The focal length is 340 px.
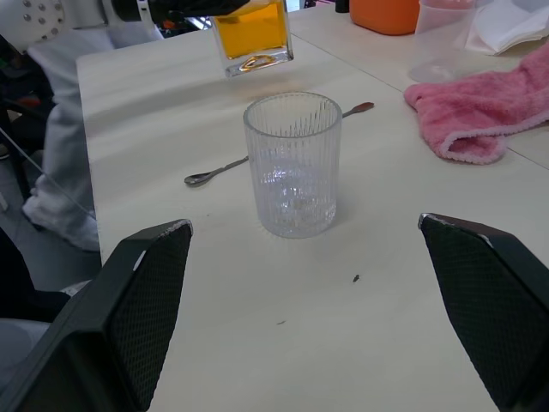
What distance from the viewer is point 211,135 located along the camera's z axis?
397mm

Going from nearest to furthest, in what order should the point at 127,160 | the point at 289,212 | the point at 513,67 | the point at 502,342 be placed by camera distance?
the point at 502,342
the point at 289,212
the point at 127,160
the point at 513,67

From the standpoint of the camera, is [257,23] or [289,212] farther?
[257,23]

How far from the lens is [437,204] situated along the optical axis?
28.9 centimetres

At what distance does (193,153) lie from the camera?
1.217 feet

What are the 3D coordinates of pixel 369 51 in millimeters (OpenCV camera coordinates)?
(153, -249, 563)

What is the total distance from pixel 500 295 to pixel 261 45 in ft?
1.37

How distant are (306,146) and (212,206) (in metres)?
0.12

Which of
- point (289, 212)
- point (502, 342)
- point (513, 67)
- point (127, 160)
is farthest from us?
point (513, 67)

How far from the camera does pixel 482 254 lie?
0.243 ft

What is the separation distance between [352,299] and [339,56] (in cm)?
45.1

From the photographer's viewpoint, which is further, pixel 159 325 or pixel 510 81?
pixel 510 81

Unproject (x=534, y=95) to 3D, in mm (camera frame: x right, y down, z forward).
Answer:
(278, -115, 365)

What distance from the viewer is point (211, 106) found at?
449 millimetres

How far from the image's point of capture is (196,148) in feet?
1.24

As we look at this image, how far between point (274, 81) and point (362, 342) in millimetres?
392

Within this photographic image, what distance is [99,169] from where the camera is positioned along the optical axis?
1.175ft

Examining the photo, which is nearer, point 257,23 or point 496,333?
point 496,333

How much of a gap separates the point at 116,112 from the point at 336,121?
14.03 inches

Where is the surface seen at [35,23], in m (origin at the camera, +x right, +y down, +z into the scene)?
(-0.231, -0.170, 0.321)

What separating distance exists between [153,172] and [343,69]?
0.33 m

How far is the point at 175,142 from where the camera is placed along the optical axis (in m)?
0.39

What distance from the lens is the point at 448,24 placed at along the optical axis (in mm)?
415
